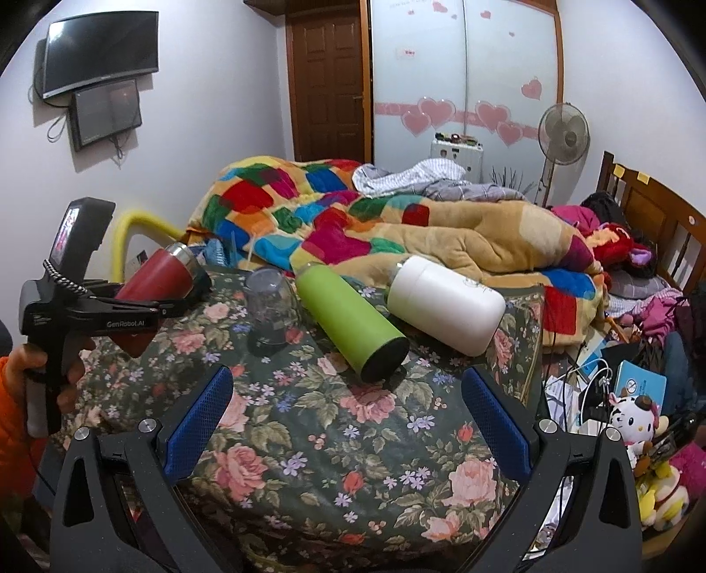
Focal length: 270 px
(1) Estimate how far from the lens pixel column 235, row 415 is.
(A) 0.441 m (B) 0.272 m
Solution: B
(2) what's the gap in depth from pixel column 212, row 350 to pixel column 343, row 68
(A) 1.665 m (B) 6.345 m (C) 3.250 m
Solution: A
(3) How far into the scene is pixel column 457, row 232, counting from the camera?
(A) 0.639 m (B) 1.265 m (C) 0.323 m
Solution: A
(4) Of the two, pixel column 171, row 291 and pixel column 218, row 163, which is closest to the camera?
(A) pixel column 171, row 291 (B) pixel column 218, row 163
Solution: A
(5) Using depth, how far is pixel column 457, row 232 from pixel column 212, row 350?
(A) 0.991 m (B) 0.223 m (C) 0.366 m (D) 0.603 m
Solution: D
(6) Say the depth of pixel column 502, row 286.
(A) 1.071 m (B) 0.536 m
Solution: B
